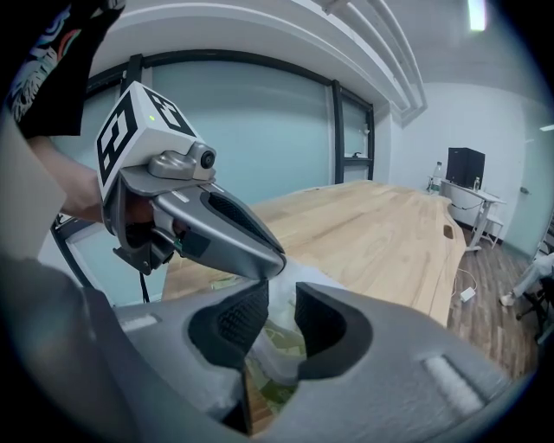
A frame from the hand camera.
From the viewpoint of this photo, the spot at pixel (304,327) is 0.082 m away.
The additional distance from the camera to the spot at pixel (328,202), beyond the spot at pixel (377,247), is 0.310 m.
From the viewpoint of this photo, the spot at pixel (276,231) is 0.361 m away.
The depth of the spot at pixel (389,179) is 1.627 m.
